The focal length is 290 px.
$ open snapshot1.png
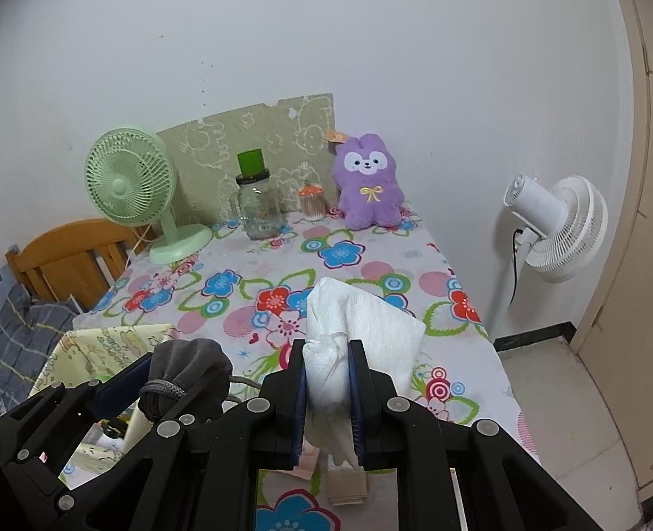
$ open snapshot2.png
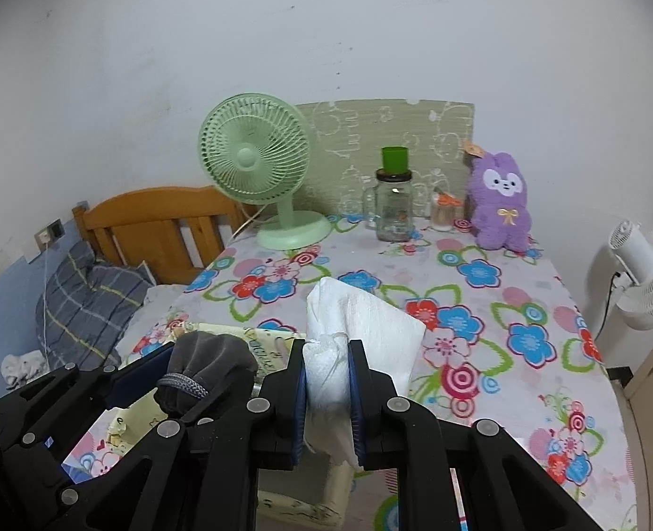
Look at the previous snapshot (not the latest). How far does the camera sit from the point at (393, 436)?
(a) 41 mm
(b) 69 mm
b

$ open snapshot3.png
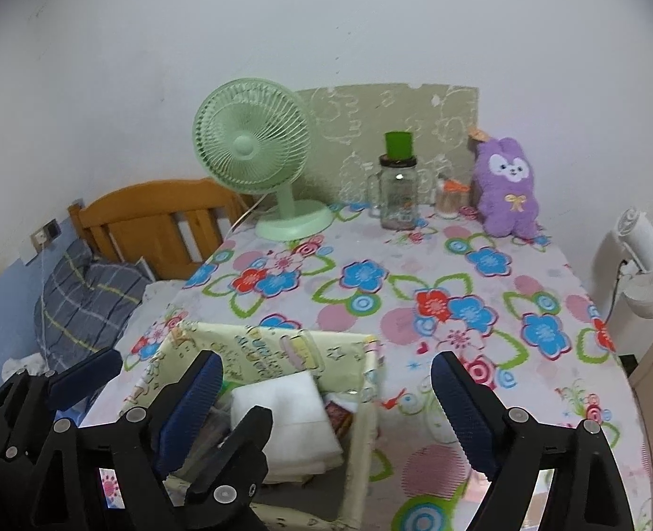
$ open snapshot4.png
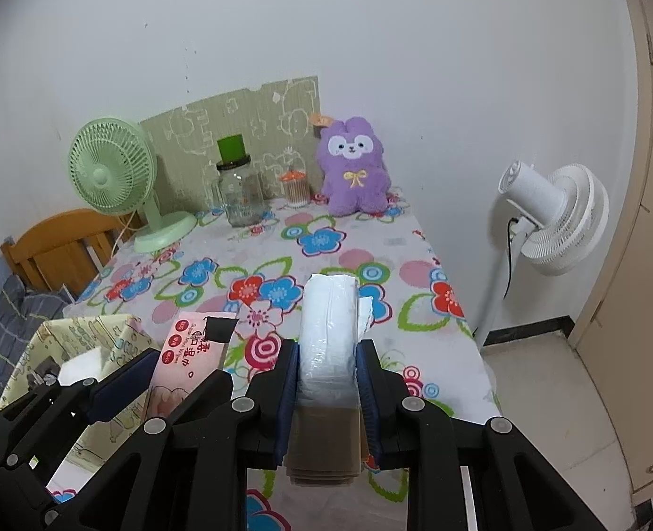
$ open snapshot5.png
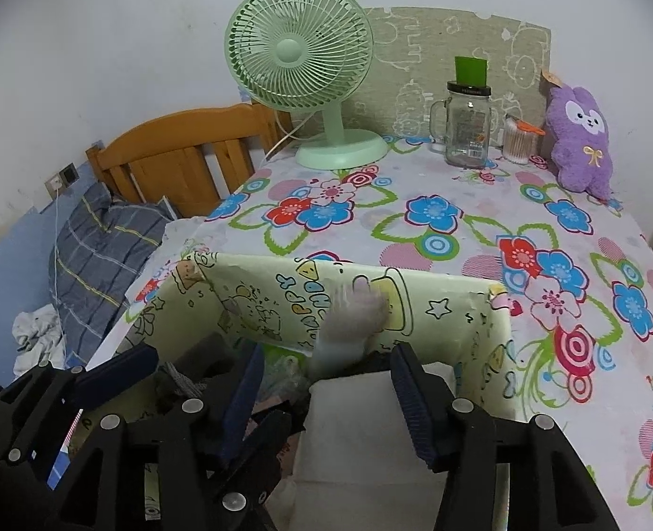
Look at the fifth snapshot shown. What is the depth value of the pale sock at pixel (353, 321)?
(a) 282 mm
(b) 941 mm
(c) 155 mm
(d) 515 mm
c

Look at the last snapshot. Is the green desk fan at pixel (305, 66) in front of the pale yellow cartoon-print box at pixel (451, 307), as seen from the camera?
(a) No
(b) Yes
a

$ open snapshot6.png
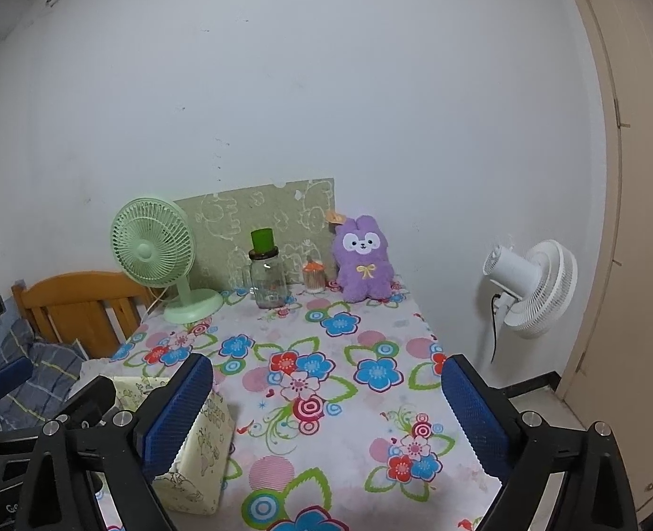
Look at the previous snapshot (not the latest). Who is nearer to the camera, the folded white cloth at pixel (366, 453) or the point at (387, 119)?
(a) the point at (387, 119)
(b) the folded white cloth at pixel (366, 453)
b

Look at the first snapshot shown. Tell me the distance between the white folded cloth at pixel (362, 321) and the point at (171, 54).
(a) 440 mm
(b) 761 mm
b

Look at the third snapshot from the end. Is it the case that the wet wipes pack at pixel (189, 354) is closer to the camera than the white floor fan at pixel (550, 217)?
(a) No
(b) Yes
b

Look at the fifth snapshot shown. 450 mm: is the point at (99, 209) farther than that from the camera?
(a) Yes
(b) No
a

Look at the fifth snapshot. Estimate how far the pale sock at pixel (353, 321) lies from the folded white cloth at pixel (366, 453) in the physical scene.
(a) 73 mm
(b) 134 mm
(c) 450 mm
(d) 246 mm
a

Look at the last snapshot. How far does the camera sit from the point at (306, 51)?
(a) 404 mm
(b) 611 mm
b

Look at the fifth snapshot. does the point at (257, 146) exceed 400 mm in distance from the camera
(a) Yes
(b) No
a

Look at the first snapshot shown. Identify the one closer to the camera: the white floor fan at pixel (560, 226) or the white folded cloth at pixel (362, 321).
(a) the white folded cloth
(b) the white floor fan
a

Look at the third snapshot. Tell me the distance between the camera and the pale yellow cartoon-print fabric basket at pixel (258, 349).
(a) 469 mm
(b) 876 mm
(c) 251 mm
c

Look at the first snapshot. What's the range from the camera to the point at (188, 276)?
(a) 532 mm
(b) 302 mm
a

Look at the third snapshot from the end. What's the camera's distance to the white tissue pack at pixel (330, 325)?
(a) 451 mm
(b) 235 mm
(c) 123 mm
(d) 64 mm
c

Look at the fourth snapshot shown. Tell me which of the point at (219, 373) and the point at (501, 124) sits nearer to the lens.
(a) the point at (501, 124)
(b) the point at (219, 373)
b

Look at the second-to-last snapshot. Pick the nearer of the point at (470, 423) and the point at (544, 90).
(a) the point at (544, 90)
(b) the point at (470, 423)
b

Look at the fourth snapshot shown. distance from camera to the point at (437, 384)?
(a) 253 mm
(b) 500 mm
a

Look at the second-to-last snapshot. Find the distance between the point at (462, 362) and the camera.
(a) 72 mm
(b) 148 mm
b

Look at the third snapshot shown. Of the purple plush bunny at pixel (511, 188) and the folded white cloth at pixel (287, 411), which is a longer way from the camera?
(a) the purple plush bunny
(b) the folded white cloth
a

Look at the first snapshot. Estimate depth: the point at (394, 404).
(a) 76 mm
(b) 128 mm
a

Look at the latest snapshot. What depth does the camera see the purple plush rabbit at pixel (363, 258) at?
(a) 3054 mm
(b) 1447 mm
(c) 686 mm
c

